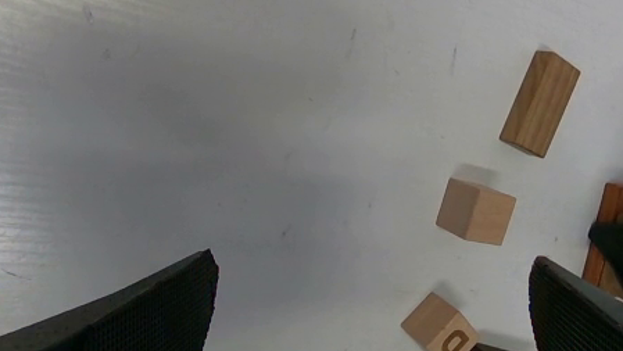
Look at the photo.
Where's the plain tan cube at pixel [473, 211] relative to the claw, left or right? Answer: Right, as far as I can tell.
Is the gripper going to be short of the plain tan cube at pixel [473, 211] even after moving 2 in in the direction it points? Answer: Yep.
